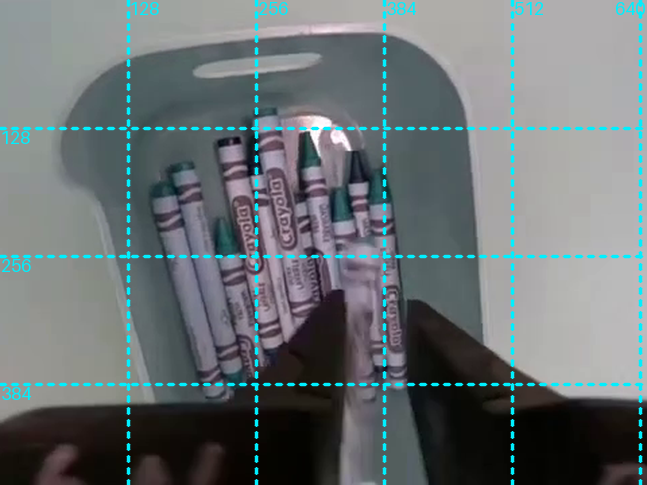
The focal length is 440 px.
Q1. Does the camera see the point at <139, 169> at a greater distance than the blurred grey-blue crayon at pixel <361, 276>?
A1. No

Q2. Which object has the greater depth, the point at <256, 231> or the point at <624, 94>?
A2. point at <624, 94>

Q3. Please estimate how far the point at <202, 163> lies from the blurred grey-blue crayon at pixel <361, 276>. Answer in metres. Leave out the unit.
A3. 0.072

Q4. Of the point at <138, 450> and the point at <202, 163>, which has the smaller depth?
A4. point at <138, 450>

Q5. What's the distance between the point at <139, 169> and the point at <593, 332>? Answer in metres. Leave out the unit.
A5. 0.231

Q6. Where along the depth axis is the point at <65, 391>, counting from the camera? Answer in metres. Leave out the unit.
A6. 0.163

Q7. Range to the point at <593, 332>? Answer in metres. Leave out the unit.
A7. 0.227

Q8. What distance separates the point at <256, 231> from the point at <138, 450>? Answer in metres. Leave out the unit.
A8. 0.125

